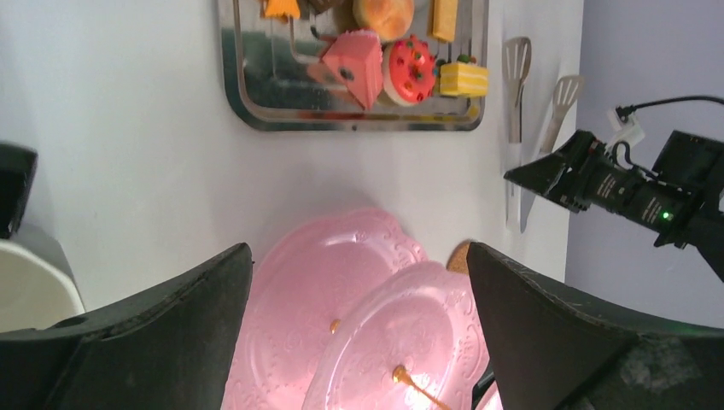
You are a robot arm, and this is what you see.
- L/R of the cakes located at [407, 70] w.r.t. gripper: right
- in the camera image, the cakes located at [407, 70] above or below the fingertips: above
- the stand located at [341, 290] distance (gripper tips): 252 millimetres
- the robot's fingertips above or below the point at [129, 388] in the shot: above
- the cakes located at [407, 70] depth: 375 millimetres
